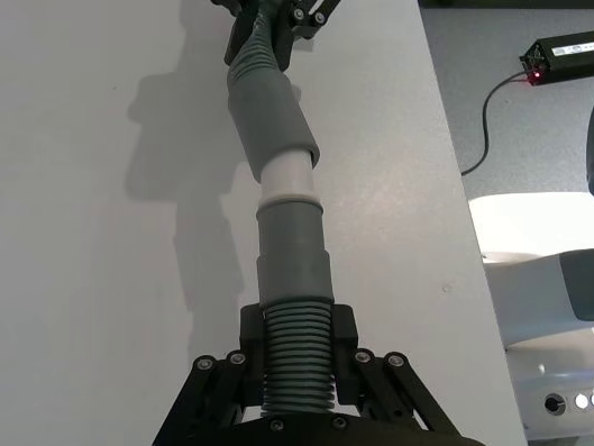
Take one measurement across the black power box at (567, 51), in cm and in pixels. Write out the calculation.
Actual span: about 12.2 cm
Opposite edges: (565, 34), (572, 78)
Span in the image = sqrt((572 - 565)^2 + (78 - 34)^2) = 45 px
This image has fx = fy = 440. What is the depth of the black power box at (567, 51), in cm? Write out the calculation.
Depth = focal length * actual span / span in the image = 440 * 12.2 / 45 = 119.3 cm
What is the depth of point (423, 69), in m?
0.289
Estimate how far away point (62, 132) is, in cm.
25.8
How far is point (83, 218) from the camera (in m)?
0.243
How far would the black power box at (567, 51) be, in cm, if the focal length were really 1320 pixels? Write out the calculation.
Depth = focal length * actual span / span in the image = 1320 * 12.2 / 45 = 357.9 cm
